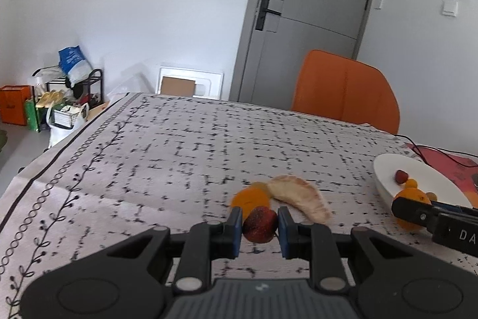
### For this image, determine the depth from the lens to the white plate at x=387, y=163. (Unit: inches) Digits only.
14.8

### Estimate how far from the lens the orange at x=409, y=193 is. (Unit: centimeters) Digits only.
19.2

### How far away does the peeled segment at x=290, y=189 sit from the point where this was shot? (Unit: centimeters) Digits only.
28.5

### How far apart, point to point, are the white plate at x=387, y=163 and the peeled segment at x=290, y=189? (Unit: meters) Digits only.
0.200

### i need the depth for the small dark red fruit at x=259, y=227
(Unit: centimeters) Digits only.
12.9

